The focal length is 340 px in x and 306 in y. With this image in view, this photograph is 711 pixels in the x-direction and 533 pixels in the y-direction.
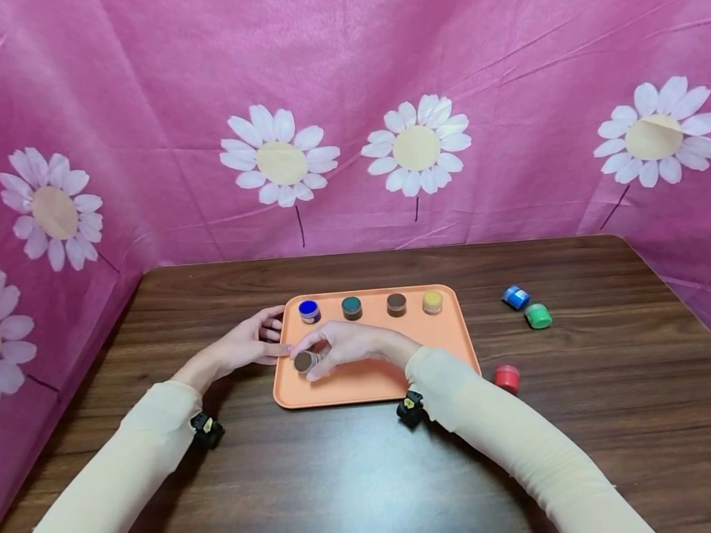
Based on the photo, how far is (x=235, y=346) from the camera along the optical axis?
47.7 cm

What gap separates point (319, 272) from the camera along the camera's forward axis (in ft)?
2.226

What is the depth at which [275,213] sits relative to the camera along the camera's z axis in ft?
2.071

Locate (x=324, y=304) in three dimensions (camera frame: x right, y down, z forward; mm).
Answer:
(-54, 75, 617)

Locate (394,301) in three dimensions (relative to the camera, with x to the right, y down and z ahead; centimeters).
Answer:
(6.6, 6.6, 57.1)

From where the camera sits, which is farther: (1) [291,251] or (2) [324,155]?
(1) [291,251]

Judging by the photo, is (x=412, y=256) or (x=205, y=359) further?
(x=412, y=256)

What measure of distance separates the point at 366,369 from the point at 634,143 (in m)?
0.614

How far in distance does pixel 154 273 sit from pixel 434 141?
2.011 ft

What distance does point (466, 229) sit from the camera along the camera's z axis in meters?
0.680

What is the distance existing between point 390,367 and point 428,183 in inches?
14.31

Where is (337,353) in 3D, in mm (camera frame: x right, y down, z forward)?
(-24, 130, 462)

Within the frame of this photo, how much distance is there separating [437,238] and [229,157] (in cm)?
42.0

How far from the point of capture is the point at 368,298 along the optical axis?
61.5cm

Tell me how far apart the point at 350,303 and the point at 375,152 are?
0.288 metres

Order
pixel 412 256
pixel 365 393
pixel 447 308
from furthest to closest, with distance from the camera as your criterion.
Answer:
pixel 412 256 > pixel 447 308 > pixel 365 393

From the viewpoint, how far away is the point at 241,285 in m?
0.671

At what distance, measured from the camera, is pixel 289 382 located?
1.689ft

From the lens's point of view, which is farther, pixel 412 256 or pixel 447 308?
pixel 412 256

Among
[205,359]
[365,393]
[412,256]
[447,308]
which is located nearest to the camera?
[205,359]

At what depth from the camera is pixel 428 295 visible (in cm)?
57.4

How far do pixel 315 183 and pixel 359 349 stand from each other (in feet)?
1.042

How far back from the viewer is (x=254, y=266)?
0.712 metres
